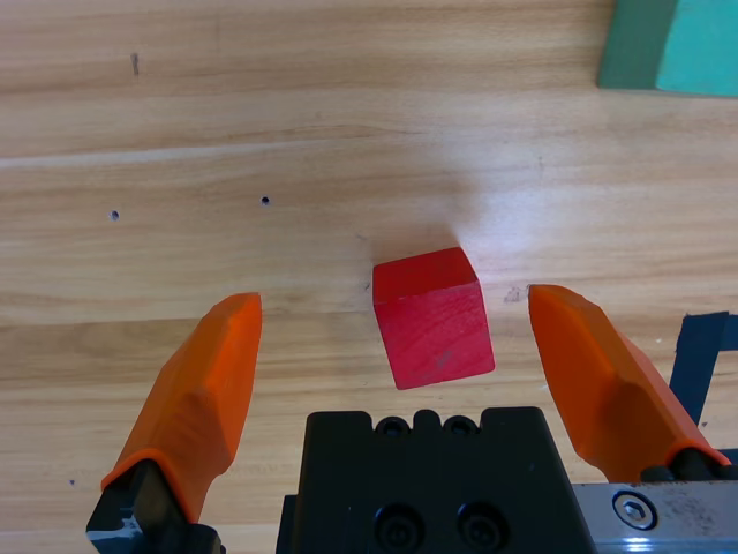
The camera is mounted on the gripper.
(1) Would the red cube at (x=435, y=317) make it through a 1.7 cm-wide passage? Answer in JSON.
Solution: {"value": false}
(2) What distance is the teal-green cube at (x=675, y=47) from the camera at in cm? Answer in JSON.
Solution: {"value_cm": 13.2}
